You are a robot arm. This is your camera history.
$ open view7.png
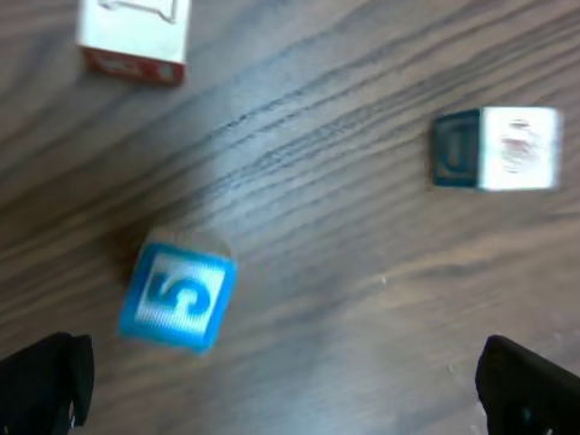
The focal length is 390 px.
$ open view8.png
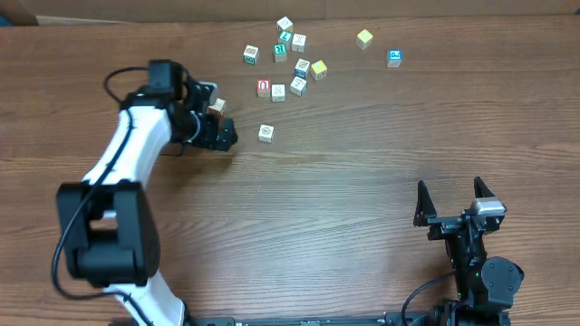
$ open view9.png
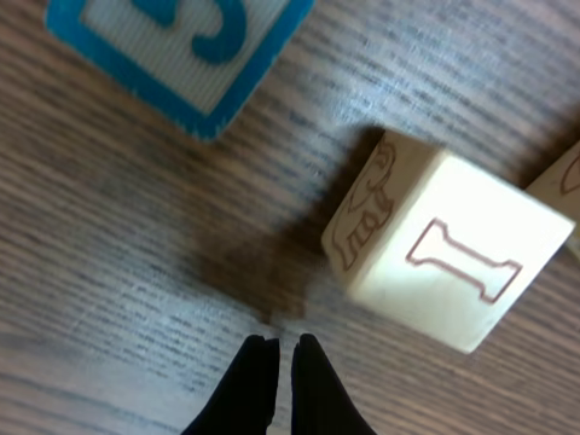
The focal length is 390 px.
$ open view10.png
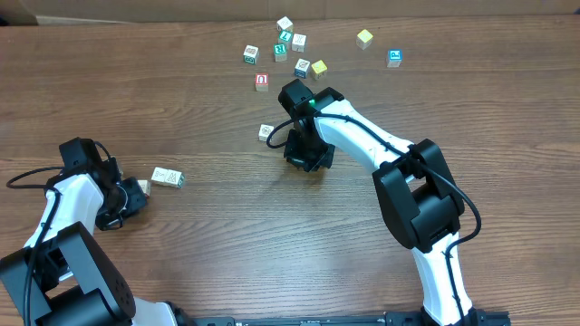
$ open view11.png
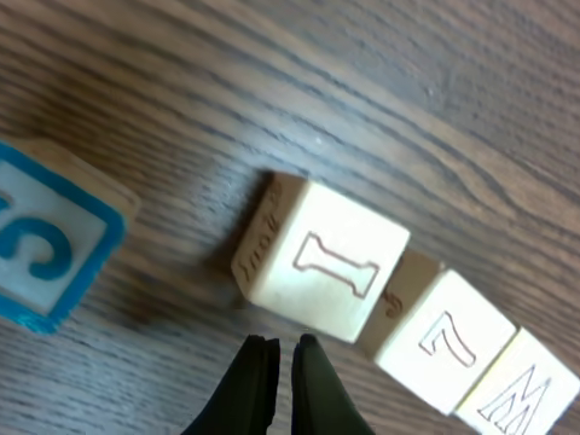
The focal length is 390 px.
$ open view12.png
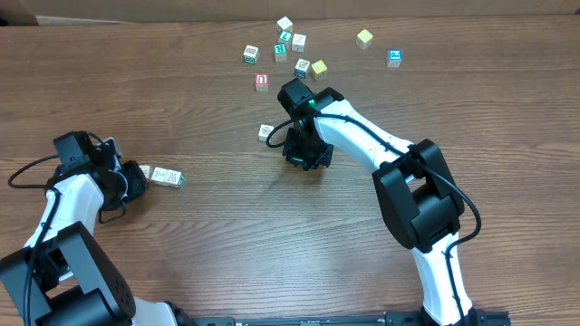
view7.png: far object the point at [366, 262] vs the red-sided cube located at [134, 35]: the point at [366, 262]
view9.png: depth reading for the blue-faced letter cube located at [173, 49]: 5.6 centimeters
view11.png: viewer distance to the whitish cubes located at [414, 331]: 9.7 centimeters
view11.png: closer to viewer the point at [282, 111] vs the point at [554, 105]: the point at [282, 111]
